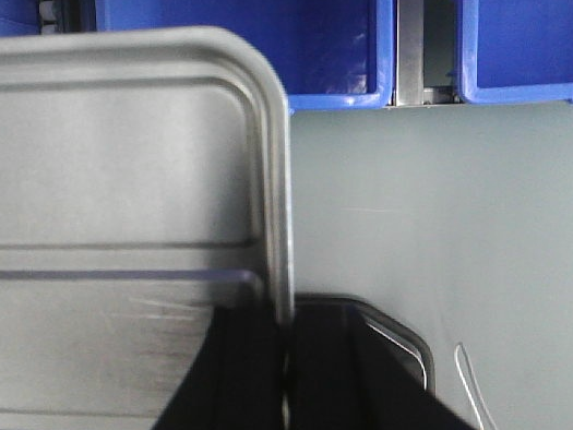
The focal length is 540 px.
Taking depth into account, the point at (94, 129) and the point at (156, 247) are 1.2 inches apart.
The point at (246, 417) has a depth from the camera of 3.3 inches.
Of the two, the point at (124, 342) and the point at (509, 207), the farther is the point at (509, 207).
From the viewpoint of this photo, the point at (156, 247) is 5.0 inches away.
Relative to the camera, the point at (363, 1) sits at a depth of 34.0 inches.
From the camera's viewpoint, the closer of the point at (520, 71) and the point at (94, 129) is the point at (94, 129).
